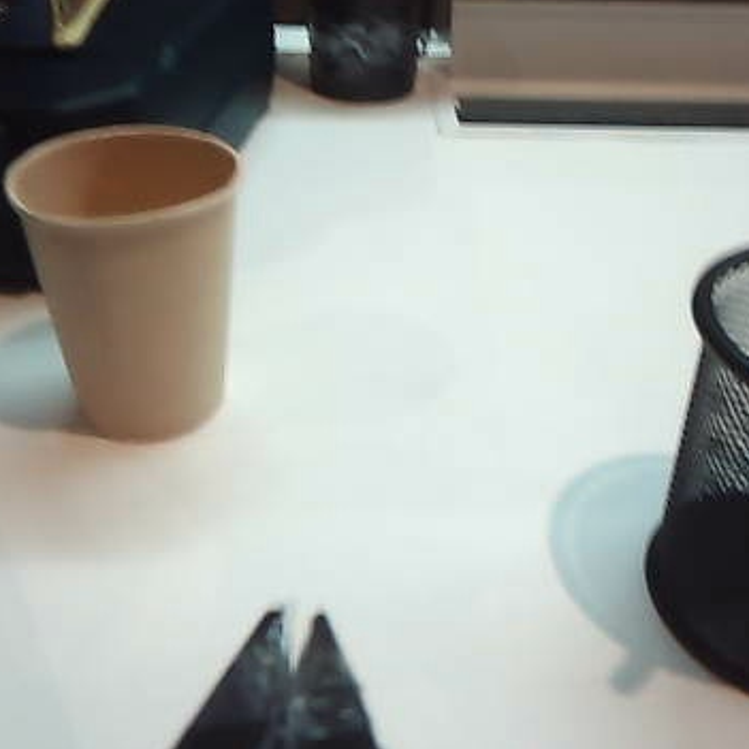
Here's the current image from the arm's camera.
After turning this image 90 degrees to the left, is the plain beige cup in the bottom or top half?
Bottom.
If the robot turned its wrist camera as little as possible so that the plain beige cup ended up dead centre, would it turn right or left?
Left.
